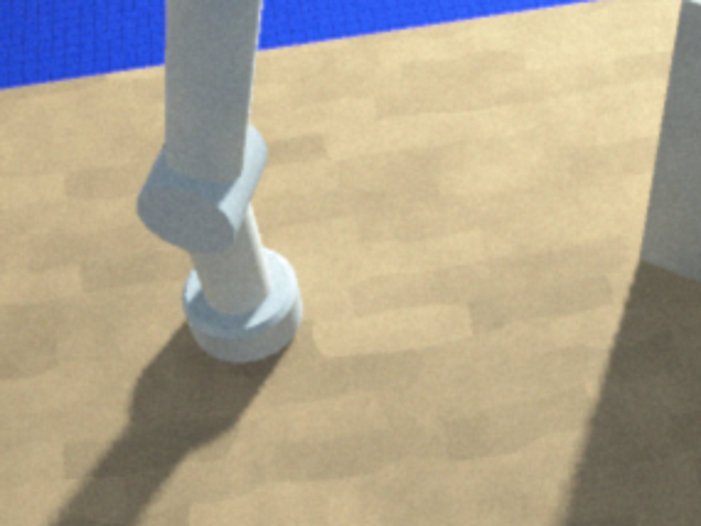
In this image, the depth of the spot at (151, 301) is roughly 78 cm.
Seen from the camera, of the spot at (180, 55) and the spot at (311, 87) the further one is the spot at (311, 87).
Seen from the camera, the spot at (168, 153) lies at a depth of 62 cm.
Straight-line distance, the spot at (180, 55) to the spot at (694, 35): 27 cm.
Depth comparison of the spot at (694, 35) and the spot at (500, 271): the farther is the spot at (500, 271).
